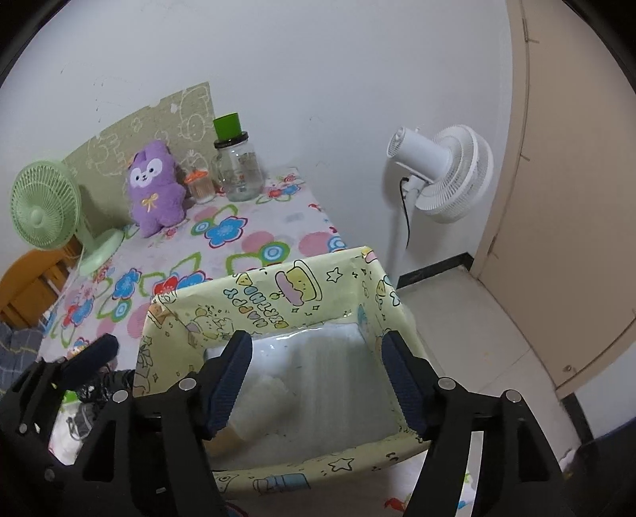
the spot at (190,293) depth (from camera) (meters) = 0.184
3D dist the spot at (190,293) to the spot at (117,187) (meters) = 0.584
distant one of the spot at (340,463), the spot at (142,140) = spot at (142,140)
